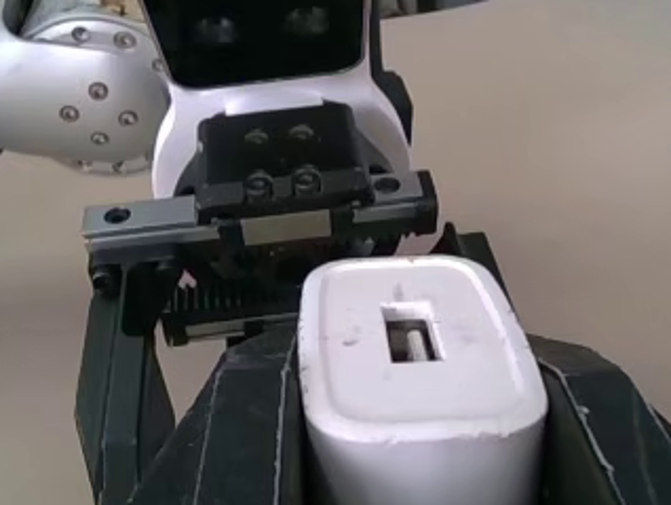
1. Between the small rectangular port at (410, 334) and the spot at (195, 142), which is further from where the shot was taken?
The spot at (195, 142).
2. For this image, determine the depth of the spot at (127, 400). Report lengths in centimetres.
15.4 cm.
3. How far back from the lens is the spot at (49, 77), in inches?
9.4 in.
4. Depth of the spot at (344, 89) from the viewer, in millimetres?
177 mm.
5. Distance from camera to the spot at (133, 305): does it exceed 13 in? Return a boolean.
False
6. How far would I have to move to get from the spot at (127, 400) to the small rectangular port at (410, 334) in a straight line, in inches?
3.3 in.
